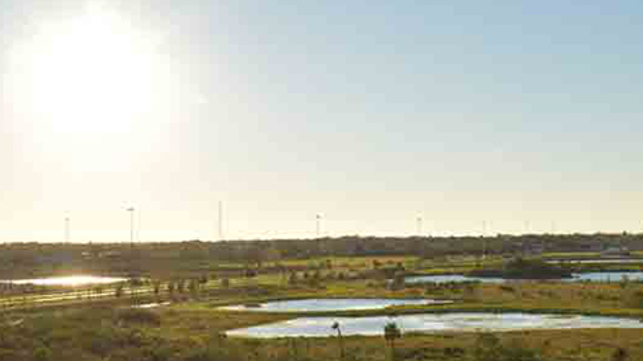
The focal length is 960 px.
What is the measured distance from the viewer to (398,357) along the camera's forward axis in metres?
44.3

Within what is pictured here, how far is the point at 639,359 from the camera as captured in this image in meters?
42.3

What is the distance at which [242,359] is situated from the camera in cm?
4314

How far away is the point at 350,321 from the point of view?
65799mm

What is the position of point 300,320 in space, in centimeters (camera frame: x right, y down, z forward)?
(-144, 978, 6757)

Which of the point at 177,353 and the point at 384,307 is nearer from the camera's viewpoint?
the point at 177,353

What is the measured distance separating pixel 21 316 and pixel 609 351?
40.3m

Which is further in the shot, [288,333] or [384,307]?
[384,307]

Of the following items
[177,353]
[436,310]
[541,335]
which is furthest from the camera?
[436,310]

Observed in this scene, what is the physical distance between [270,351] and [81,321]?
16462 mm

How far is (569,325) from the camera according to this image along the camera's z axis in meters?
59.3

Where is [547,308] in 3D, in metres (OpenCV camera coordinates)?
(16.81, 9.57, 70.62)

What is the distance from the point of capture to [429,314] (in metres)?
70.2

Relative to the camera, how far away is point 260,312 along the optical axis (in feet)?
236

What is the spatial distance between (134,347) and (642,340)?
25686mm

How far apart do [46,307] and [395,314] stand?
26456 millimetres

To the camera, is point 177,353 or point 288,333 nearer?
point 177,353

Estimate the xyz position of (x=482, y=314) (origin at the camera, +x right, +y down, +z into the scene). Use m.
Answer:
(11.88, 9.86, 70.33)

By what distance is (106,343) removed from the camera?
48447mm

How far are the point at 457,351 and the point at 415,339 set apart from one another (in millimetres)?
5894

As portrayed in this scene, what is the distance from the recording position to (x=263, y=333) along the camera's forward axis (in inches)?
2281

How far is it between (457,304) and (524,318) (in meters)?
10.1

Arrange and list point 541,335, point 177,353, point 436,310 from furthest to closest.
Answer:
point 436,310, point 541,335, point 177,353
